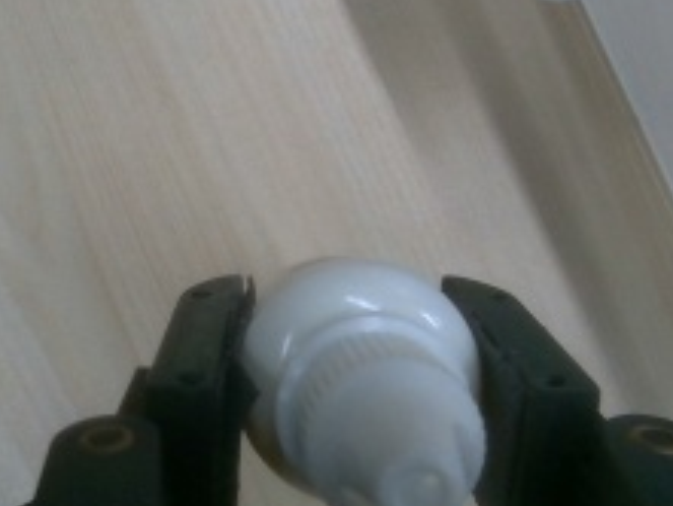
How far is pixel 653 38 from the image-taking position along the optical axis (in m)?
0.18

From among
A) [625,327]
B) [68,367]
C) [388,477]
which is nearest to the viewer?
[388,477]

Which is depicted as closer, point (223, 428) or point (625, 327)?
point (223, 428)

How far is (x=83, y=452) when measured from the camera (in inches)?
2.54

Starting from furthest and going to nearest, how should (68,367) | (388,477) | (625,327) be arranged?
(625,327) → (68,367) → (388,477)

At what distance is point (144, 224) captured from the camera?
164 millimetres

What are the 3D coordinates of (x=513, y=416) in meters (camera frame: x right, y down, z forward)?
(0.020, 0.019, 0.077)

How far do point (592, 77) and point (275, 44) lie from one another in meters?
0.08

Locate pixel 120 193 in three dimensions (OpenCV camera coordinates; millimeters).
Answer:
(-55, -15, 163)

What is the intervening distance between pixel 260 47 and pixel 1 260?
0.277 ft

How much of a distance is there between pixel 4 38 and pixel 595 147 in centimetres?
15.4

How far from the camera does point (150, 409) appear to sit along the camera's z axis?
72 mm

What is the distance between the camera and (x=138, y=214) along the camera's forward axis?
0.16 metres

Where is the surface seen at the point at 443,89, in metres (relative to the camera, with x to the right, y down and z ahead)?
(0.027, -0.042, 0.176)

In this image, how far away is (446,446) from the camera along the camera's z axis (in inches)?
2.61

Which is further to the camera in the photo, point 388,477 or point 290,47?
point 290,47

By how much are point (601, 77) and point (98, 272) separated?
140 millimetres

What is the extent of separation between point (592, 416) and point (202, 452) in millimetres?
44

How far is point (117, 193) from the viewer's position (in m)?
0.16

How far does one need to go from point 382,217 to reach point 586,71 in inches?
2.61

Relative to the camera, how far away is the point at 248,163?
0.552 feet

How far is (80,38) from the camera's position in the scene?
6.42 inches
